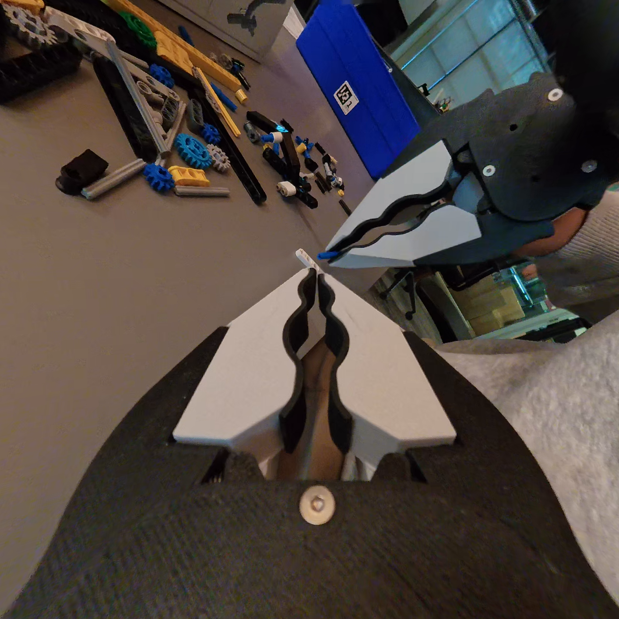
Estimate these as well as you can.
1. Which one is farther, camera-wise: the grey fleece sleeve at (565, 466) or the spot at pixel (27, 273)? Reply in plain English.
The grey fleece sleeve at (565, 466), it's more distant.
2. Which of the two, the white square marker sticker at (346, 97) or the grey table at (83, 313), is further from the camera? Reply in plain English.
The white square marker sticker is the farther one.
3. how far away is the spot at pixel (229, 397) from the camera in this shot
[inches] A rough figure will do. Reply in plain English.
About 3 inches from the camera.
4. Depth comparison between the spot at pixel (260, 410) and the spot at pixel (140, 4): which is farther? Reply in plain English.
The spot at pixel (140, 4).
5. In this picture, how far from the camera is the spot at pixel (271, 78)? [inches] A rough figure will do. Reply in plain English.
The depth is 14 inches.
